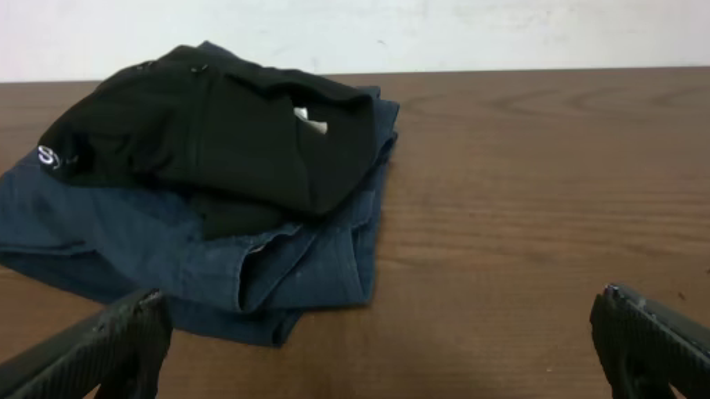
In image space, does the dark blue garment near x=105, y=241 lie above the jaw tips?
Yes.
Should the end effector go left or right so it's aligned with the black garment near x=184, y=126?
Left, as far as I can tell.
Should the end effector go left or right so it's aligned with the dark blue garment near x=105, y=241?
Left, as far as I can tell.
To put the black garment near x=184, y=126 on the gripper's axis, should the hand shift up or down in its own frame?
It's down.
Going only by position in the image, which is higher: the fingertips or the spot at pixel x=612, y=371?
In the image, the fingertips appear higher than the spot at pixel x=612, y=371.
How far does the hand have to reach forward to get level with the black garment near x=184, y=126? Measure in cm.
Approximately 17.2 cm.
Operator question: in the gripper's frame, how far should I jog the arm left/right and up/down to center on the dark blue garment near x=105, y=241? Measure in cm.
Move 16.3 cm left and 9.2 cm down.
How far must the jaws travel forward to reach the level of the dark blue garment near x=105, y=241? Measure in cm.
Around 14.1 cm forward.
